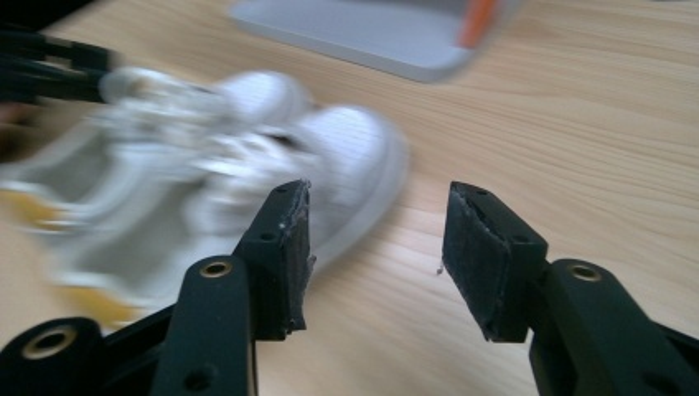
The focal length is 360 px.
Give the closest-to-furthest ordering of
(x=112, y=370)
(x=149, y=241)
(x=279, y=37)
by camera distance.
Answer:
(x=112, y=370) → (x=149, y=241) → (x=279, y=37)

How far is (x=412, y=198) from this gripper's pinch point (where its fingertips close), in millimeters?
86

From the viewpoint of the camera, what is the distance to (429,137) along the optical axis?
218 millimetres

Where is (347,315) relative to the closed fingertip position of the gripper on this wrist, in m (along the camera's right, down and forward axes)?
(-0.010, 0.047, 0.051)

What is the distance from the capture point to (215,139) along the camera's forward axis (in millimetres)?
167

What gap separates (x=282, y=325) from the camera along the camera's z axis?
0.08 m

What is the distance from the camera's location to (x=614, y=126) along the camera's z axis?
19.9 centimetres

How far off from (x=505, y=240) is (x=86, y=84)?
30.6 centimetres

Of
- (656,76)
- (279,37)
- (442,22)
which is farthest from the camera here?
(279,37)

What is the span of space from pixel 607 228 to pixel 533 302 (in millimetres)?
124

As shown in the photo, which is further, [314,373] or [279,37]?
[279,37]

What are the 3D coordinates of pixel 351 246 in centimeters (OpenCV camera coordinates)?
(0.2, 2.5, 18.3)

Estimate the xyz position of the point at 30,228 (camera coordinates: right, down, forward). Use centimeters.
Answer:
(-13.3, 1.3, 14.9)

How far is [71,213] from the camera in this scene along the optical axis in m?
0.15

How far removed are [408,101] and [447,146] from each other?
0.05 metres

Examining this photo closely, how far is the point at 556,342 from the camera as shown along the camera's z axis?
0.214ft

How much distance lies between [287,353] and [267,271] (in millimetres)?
100

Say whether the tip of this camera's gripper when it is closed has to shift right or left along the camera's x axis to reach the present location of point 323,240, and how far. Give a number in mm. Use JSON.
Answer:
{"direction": "left", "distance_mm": 21}

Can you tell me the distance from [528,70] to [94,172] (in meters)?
0.27

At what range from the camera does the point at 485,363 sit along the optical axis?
5.59 inches

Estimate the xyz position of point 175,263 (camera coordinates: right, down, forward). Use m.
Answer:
(-0.089, 0.033, 0.182)

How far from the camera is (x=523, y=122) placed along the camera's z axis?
21.2cm

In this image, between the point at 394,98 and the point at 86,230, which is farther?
the point at 394,98

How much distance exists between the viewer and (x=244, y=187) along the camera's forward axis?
14.9 cm

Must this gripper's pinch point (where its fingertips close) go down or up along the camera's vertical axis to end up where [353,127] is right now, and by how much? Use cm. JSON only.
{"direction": "up", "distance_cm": 4.2}

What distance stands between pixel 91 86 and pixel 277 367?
0.814ft

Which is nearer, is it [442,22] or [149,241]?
[149,241]
